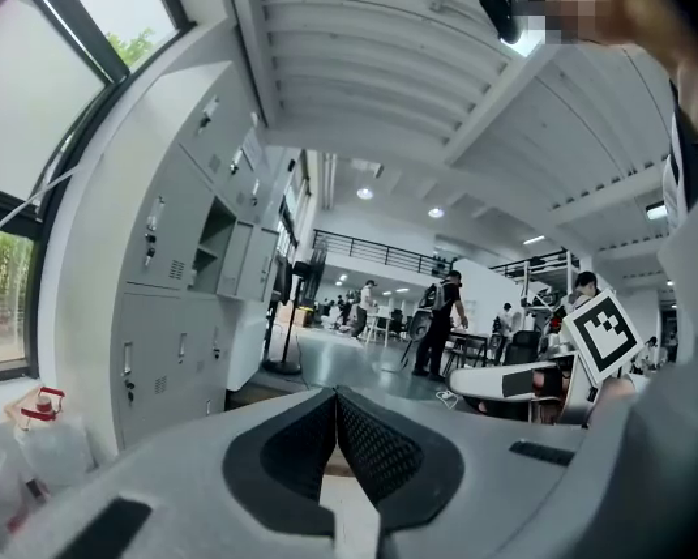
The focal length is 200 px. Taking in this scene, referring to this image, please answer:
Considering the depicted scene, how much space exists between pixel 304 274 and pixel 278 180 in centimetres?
162.7

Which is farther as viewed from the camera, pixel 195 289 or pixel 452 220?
pixel 452 220

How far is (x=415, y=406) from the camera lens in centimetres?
7.8

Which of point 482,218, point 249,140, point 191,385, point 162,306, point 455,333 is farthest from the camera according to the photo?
point 482,218

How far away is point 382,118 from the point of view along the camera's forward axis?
1.727m

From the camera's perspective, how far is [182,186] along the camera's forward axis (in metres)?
0.493

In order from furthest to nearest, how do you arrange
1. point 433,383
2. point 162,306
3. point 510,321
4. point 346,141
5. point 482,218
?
point 482,218
point 510,321
point 433,383
point 346,141
point 162,306

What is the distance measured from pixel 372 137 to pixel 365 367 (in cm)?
276.4

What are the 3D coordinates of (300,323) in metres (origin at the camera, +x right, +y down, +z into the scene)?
(-1.097, 1.004, 4.347)

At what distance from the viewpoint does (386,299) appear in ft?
16.633

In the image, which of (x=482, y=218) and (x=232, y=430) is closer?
(x=232, y=430)

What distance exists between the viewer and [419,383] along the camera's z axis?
2.270 m

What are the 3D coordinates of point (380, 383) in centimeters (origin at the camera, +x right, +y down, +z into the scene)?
(37.6, 118.3, 209.5)

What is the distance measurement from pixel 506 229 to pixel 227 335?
6829 mm

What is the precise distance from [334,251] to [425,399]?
3801mm

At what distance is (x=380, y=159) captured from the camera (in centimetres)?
196.1

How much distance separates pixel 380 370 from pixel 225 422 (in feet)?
9.162

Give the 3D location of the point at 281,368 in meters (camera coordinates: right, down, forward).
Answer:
(-0.649, 0.872, 1.733)

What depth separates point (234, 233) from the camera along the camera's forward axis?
93.9cm

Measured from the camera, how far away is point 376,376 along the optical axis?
2.266 metres

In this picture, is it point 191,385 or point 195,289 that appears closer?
point 191,385

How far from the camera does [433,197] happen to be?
4.864m

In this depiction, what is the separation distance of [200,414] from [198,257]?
881 millimetres
